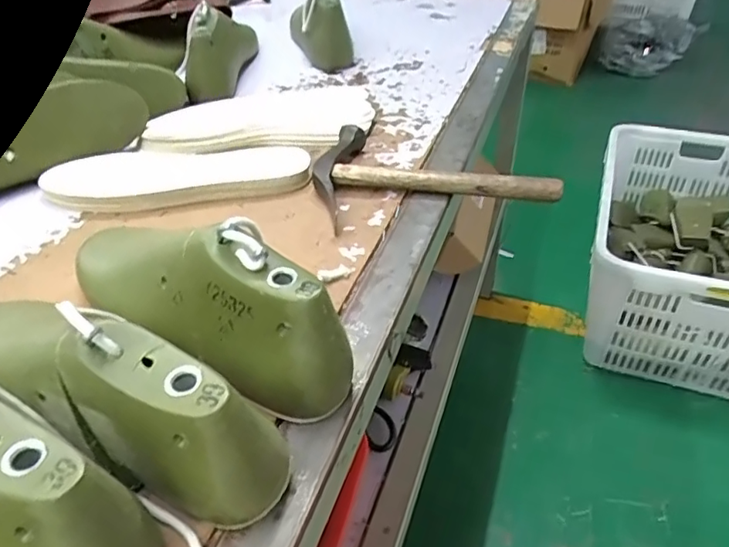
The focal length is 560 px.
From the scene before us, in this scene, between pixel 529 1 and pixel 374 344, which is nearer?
pixel 374 344

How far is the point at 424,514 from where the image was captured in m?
1.068

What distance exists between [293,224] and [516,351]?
1.004 metres

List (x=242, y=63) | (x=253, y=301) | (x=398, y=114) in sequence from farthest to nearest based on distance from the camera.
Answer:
(x=242, y=63)
(x=398, y=114)
(x=253, y=301)

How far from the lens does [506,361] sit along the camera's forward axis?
134.3cm

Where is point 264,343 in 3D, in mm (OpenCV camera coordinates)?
(-57, 40, 318)

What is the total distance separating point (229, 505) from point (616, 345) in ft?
3.779

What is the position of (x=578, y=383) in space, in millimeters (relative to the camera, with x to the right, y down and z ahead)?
(493, 254, 1294)

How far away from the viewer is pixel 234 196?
1.746 feet

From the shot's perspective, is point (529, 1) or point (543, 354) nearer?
point (529, 1)

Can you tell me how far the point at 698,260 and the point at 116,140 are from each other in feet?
4.689

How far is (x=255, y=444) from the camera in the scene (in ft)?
0.872

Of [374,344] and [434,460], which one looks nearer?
[374,344]

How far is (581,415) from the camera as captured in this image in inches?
48.25

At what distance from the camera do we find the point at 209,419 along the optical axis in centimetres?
24.4

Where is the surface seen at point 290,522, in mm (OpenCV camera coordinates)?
(-38, 129, 290)

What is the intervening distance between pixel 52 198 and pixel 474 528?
0.918 metres

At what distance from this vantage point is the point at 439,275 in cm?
99.3

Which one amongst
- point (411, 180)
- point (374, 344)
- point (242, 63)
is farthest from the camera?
point (242, 63)

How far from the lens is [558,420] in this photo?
122.1cm

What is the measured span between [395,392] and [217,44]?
0.523 meters

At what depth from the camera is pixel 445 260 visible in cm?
104.1

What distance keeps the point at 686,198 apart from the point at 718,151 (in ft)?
0.512
